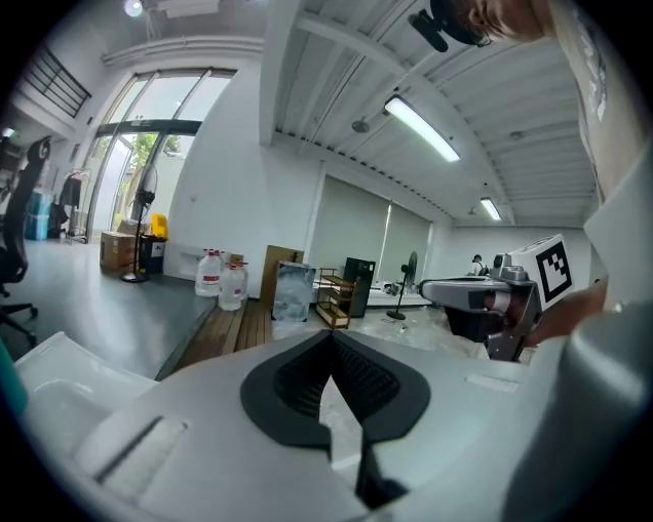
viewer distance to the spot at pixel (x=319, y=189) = 2.55 m.
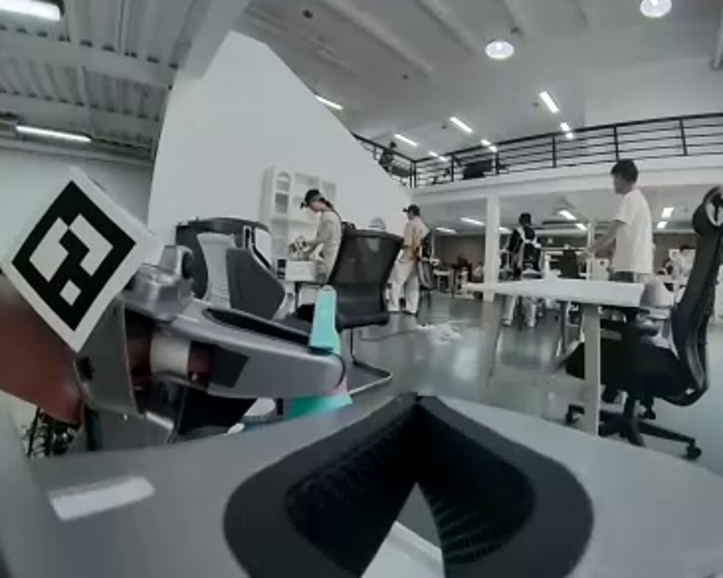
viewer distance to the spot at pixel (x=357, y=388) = 1.82 m.
